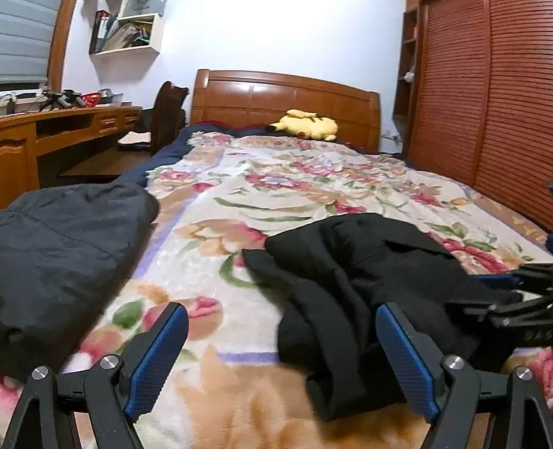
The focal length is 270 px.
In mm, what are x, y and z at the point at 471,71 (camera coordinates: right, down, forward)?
(956, -777, 929)

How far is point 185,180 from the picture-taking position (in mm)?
654

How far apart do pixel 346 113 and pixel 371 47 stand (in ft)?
1.922

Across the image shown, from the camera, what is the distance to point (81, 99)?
41.33 inches

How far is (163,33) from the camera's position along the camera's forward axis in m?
1.407

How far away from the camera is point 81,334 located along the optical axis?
16.5cm

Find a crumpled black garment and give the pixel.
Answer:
[359, 275]

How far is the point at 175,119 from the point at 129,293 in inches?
49.50

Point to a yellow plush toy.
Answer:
[308,125]

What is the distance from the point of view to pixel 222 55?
154.2 cm

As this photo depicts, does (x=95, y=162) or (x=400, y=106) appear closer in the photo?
(x=95, y=162)

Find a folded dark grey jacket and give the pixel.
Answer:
(32, 258)

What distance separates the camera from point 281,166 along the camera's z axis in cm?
90.8

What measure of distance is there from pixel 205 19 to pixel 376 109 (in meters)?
1.359

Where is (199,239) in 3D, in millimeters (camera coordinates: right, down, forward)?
(-106, 20, 365)

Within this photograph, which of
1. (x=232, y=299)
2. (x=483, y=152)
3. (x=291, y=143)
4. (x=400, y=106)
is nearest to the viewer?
(x=232, y=299)

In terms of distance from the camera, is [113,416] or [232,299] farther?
[232,299]

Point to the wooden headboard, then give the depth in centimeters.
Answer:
(284, 95), 163.4 centimeters

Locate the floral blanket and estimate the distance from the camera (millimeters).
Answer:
(288, 187), 673 millimeters

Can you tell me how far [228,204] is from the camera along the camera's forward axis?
1.645ft

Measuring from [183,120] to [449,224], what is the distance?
1511 millimetres

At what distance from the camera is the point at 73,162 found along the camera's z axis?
101.9cm
